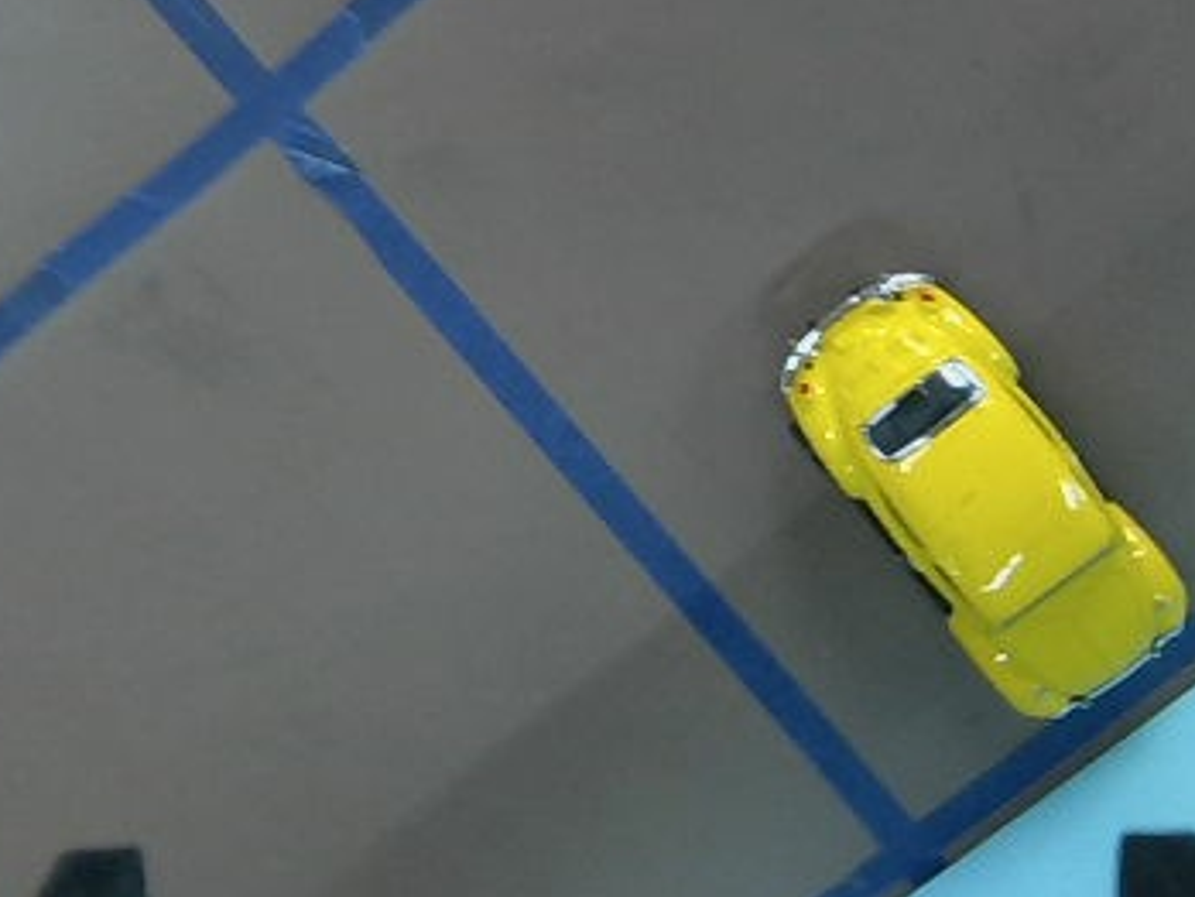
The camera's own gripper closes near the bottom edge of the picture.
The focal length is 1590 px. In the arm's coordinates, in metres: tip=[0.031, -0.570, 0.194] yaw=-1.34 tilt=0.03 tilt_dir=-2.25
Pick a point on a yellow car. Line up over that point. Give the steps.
Yellow car: pixel (1056, 590)
Going straight down, the gripper lands at: (540, 428)
Error right in the image ≈ 0.110 m
Error up in the image ≈ -0.032 m
Image right, in the arm's axes = (cos(yaw), sin(yaw)) = (cos(-1.34), sin(-1.34)) = (0.229, -0.973)
Image up, in the arm's axes = (-sin(yaw), cos(yaw)) = (0.973, 0.229)
Move = error right · image right + error up · image up = 0.110 · (0.229, -0.973) + (-0.032) · (0.973, 0.229) = (-0.006, -0.114) m
Goal = tip + move = (0.031, -0.570) + (-0.006, -0.114) = (0.025, -0.684) m
Distance to move = √((-0.006)² + (-0.114)²) = 0.114 m
Lined up before the move (within 0.02 m)? 0.114 ≥ 0.02, so no
